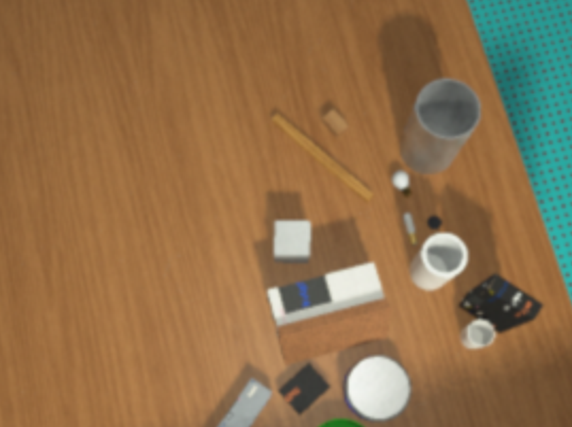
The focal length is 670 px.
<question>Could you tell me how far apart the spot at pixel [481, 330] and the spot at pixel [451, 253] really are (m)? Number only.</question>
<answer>0.113</answer>
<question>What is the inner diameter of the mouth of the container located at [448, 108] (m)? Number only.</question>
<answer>0.076</answer>
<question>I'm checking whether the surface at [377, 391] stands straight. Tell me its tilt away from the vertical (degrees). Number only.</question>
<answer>90</answer>
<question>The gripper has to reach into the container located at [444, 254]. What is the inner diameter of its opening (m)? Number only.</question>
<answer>0.046</answer>
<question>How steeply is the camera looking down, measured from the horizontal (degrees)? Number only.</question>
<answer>72</answer>
